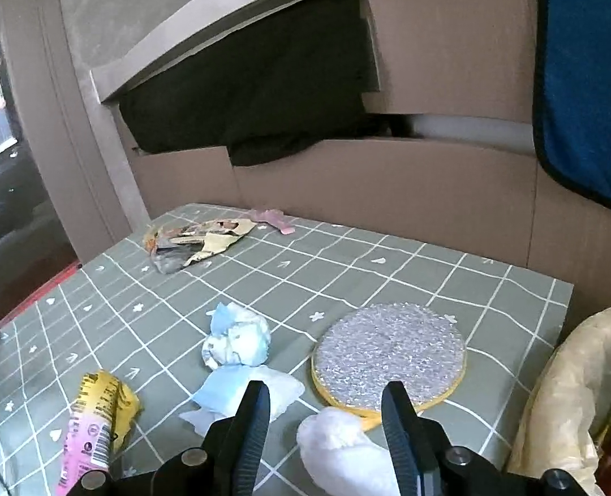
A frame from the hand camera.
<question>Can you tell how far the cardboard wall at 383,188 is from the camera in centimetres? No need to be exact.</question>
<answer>37</answer>
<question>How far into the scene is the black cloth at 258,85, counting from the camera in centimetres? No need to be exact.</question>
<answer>40</answer>
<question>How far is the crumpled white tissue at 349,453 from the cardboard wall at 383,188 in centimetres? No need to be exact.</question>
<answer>29</answer>
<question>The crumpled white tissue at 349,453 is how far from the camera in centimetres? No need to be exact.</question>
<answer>15</answer>
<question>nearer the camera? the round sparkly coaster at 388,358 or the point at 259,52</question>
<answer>round sparkly coaster at 388,358</answer>
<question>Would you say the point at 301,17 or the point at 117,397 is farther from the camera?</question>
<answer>point at 301,17</answer>
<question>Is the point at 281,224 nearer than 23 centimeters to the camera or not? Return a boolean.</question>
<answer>False</answer>
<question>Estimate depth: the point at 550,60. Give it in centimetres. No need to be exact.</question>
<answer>19</answer>
